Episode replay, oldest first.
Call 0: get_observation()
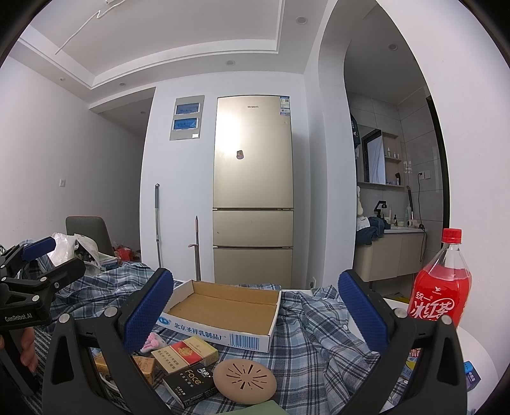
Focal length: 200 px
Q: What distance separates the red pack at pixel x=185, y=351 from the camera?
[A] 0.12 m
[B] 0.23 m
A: B
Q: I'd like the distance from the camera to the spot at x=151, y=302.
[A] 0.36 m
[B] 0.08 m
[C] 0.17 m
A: B
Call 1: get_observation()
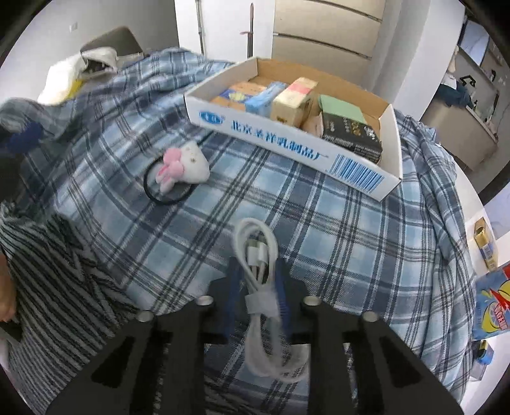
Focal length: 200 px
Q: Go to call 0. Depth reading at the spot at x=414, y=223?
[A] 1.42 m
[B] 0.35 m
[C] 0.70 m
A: A
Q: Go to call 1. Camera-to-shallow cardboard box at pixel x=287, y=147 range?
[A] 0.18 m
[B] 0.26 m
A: A
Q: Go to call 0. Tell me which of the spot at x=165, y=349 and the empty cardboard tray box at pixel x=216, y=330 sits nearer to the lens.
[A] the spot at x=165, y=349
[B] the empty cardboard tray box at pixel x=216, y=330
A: A
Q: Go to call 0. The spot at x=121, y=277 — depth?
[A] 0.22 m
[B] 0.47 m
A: B
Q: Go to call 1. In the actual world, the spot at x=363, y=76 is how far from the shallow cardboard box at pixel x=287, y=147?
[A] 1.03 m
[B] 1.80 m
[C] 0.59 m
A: A
